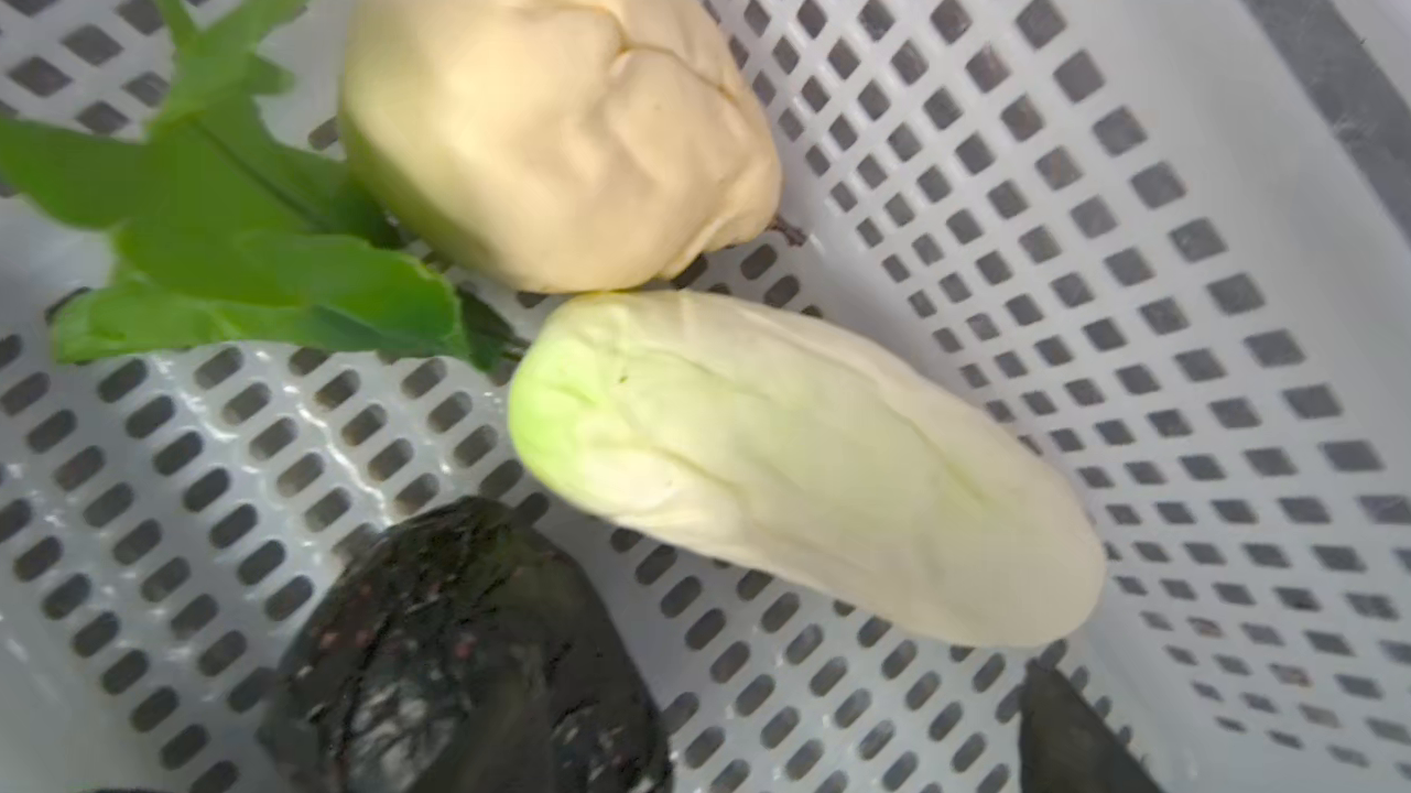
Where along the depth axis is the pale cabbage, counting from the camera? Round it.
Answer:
15 centimeters
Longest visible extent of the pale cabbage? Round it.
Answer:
13 centimeters
